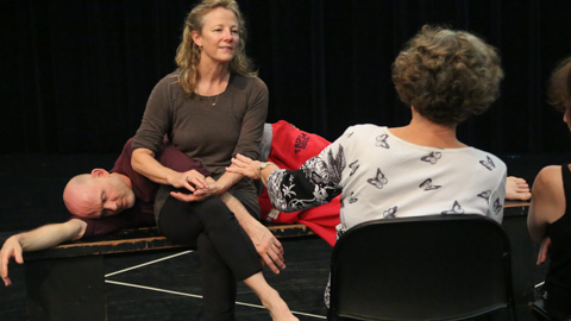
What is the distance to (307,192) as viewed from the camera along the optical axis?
6.25ft

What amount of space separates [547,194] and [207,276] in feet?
3.85

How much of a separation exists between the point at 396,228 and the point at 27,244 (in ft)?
4.69

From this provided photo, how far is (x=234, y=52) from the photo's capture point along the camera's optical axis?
2815mm

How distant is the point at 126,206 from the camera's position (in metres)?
2.68

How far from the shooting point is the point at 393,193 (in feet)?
5.45

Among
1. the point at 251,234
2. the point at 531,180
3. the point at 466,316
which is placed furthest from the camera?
the point at 531,180

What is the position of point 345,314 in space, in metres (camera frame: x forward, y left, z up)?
(1.65, -0.14, -0.36)

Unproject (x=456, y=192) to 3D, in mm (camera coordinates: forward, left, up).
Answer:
(1636, -401, -74)

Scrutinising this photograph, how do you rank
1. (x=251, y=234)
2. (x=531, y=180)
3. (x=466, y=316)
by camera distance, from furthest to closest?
(x=531, y=180)
(x=251, y=234)
(x=466, y=316)

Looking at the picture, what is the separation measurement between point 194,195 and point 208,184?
2.5 inches

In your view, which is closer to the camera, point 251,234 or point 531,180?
point 251,234

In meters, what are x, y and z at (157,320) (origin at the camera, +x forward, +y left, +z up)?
(2.96, 0.53, -0.66)

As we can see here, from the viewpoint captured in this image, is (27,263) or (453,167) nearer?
(453,167)

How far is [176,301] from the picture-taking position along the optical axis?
125 inches

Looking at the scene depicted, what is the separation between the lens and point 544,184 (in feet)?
5.79

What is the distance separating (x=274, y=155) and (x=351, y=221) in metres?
1.30

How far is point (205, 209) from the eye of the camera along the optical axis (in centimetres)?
244

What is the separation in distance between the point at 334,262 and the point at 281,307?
2.65 feet

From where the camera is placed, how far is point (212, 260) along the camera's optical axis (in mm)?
2413

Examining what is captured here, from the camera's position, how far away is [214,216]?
242 cm

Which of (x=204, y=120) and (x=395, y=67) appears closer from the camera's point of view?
(x=395, y=67)

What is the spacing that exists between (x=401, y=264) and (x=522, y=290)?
149cm
